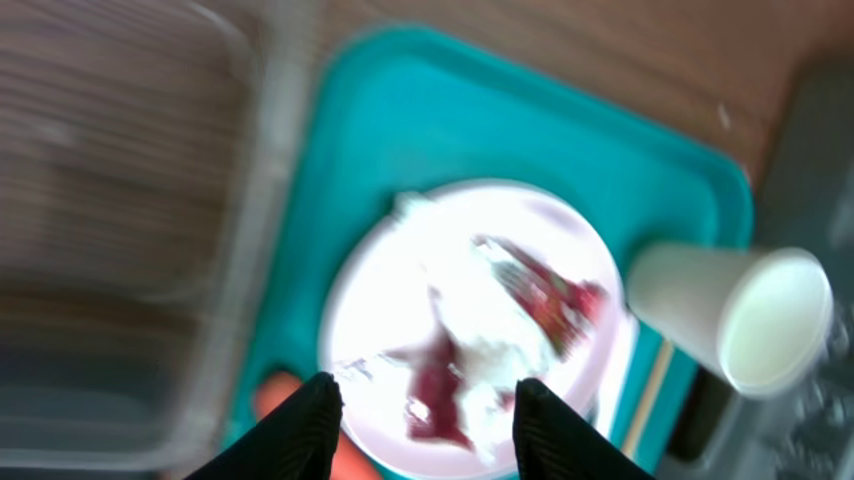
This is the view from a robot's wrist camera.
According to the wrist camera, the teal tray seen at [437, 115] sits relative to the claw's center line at 2.9 cm up.
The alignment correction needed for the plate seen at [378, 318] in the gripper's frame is 2.8 cm left and 7.8 cm down.
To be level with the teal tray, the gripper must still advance 17.6 cm.
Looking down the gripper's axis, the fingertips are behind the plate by 13.6 cm.
